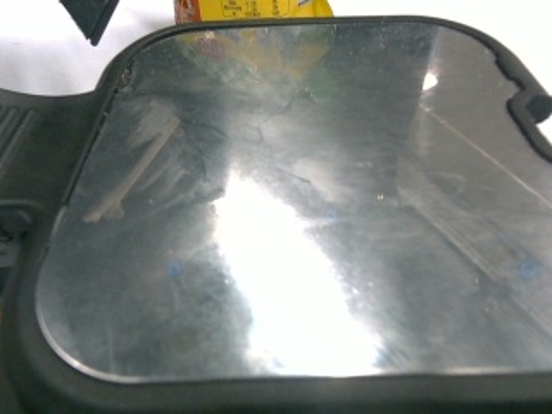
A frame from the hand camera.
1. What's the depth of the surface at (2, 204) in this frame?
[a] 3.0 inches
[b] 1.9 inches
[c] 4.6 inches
b
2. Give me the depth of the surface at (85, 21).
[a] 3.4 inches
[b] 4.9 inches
b
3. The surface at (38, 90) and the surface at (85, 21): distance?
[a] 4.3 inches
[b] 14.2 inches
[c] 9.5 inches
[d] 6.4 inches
a
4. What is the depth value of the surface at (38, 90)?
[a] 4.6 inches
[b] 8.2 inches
b
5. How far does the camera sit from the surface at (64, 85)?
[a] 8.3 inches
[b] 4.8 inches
a
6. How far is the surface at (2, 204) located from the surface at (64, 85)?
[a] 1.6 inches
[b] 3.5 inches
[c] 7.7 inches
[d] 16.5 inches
c
